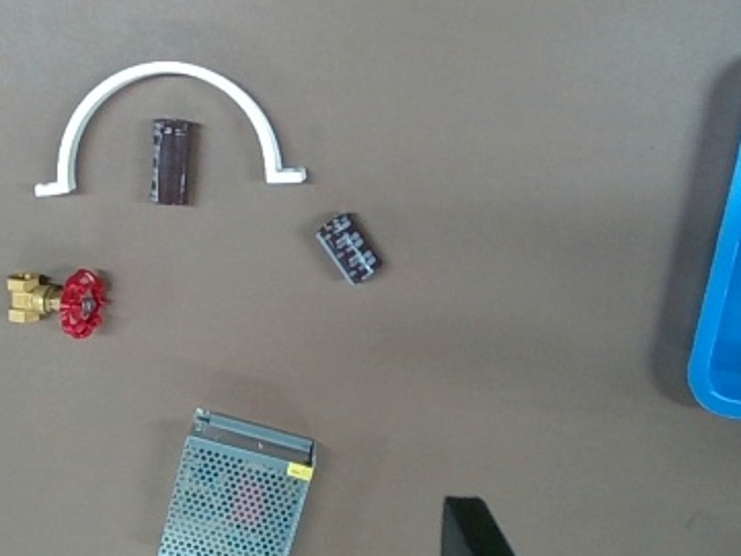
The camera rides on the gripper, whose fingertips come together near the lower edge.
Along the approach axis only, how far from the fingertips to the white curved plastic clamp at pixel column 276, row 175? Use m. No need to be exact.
0.42m.

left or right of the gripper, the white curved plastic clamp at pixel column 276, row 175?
Right.

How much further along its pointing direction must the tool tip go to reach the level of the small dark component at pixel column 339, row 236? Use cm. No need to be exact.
42cm.

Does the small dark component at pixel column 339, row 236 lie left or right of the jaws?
Right.

